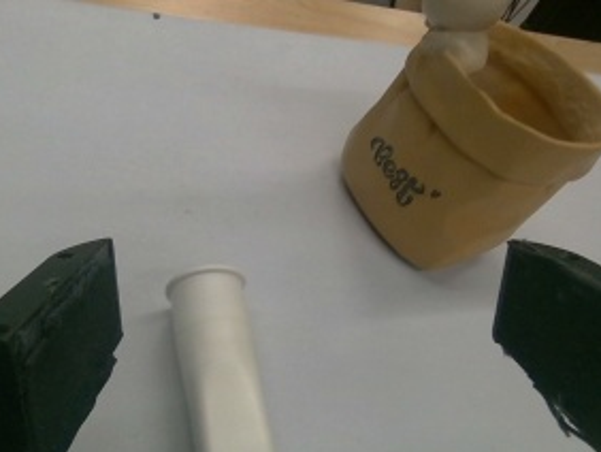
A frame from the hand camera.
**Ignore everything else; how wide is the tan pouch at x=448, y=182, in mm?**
99 mm.

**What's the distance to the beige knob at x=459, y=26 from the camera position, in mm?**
153 mm.

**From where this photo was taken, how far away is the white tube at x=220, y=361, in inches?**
5.3 in.

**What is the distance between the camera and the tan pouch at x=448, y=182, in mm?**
167 mm.

